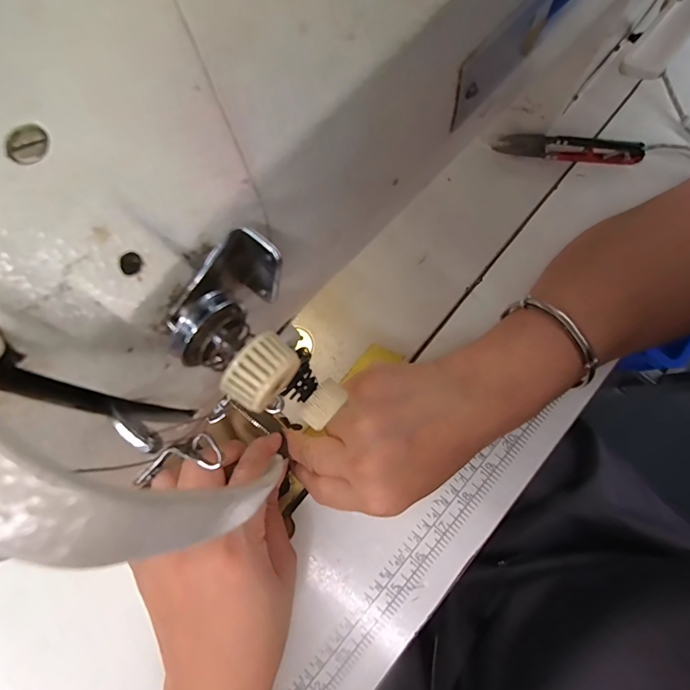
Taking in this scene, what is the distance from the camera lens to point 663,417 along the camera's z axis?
92.9 centimetres

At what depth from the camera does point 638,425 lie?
0.987 metres

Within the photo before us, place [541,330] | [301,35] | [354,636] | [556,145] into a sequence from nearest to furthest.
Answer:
[301,35]
[541,330]
[354,636]
[556,145]

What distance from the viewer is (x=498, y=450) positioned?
0.280 m

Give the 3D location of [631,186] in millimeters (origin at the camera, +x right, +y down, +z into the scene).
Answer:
(218, -120, 308)

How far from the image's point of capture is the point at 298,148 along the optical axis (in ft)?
0.271

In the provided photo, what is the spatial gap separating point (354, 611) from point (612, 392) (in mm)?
968

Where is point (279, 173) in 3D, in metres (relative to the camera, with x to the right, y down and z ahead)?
(-0.013, -0.035, 0.083)

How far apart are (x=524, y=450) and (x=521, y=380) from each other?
0.080 metres

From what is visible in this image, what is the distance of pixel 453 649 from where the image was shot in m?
0.374

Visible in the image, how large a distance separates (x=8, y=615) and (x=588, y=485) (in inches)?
20.15

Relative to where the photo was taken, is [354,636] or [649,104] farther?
[649,104]

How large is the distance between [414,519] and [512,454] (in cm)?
8.1

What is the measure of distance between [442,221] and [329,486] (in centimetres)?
20.6

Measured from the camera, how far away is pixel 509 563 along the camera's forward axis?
0.383 metres

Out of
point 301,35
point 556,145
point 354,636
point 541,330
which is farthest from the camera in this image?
point 556,145

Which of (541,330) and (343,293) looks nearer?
(541,330)

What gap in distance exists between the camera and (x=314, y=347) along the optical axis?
295mm

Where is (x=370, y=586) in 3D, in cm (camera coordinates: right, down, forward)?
(1.7, 16.0, 26.9)

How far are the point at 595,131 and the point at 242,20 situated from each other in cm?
34.3

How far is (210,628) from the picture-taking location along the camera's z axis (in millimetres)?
195

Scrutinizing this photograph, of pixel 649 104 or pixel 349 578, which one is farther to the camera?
pixel 649 104

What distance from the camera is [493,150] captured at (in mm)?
307
